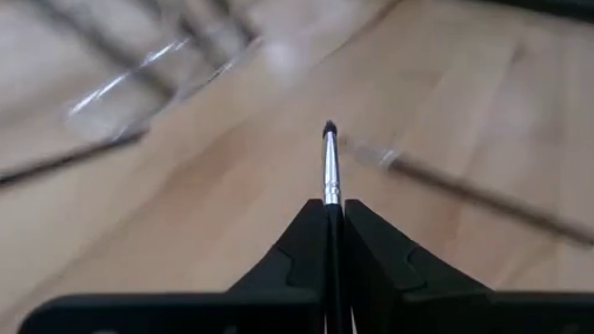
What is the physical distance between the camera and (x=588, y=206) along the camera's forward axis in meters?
0.206

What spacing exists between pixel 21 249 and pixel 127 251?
0.151 feet

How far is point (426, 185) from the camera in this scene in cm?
21.2

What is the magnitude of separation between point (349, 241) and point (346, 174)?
0.127 meters

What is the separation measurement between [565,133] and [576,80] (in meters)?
0.097

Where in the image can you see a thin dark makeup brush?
[331,168]

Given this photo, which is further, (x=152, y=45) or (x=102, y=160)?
(x=152, y=45)

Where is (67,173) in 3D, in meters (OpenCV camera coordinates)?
(-0.124, 0.003, 0.206)

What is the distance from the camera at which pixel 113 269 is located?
164 mm

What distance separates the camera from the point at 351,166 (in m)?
0.221

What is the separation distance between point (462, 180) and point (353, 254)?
0.506ft

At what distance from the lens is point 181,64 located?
302mm

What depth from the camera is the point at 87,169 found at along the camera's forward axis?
0.209 metres

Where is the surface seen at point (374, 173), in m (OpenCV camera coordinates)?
(0.044, 0.004, 0.217)

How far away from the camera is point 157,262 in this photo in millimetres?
168

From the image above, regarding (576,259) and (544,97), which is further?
(544,97)

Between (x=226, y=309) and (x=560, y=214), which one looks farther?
(x=560, y=214)

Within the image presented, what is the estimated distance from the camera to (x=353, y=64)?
31.8cm
